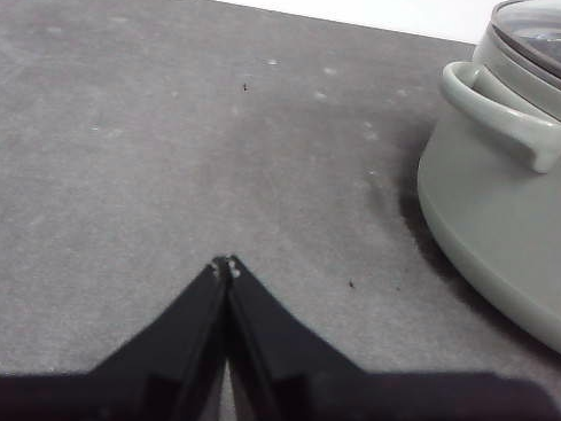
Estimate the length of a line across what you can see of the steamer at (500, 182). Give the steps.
Actual size ≈ 18.8 cm
Edge pixels: (500, 4), (500, 310)
Size in pixels = 310 - 4 = 306 px
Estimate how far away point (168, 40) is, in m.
0.59
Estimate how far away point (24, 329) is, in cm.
24.8
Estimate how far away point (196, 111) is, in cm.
45.8
